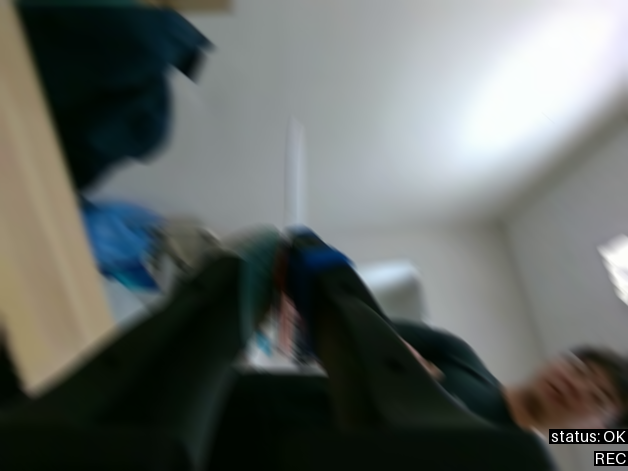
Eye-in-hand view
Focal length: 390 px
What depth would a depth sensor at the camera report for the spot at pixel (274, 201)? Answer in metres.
1.90
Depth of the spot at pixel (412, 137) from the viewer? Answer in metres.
1.50
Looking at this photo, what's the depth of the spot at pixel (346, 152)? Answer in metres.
1.56
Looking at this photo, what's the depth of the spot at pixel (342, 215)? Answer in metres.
2.13
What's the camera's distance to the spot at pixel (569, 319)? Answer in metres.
1.99
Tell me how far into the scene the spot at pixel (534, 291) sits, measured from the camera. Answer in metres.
2.24
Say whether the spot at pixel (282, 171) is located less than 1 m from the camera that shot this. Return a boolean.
false
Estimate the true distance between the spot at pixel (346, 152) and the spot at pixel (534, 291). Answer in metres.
1.49
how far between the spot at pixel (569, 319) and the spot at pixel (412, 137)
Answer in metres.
1.35
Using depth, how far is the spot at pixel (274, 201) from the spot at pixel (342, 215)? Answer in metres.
0.42
